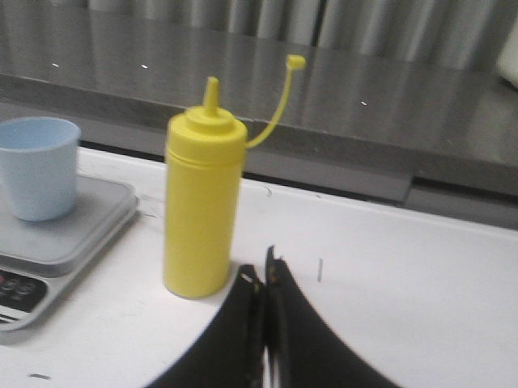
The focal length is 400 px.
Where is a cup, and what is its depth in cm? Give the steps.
Position in the image: (51, 178)
Edges: (40, 117), (40, 220)
Size in pixels = 220 − 117 = 103 px
Real size ≈ 9.9 cm
Distance from the camera = focal length × real size ÷ size in pixels = 400 × 9.9 ÷ 103 = 38.4 cm
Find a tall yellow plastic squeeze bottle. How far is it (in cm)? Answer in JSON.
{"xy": [207, 145], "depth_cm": 30.3}
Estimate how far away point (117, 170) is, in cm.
55.3
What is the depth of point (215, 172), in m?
0.32
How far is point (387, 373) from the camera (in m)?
0.32
